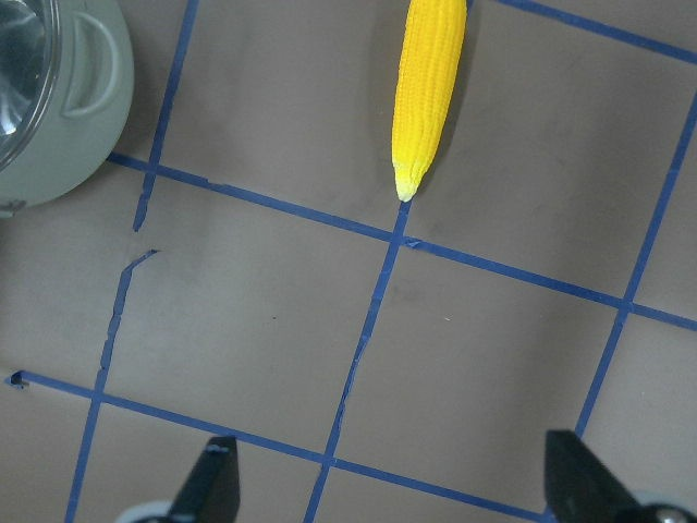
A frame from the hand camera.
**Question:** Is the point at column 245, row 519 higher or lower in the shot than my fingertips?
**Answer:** lower

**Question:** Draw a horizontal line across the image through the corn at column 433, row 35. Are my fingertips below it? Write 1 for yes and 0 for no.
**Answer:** 1

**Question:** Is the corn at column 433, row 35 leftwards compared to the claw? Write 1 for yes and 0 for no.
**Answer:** 0

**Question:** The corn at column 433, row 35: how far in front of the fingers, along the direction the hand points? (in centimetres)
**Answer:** 28.8

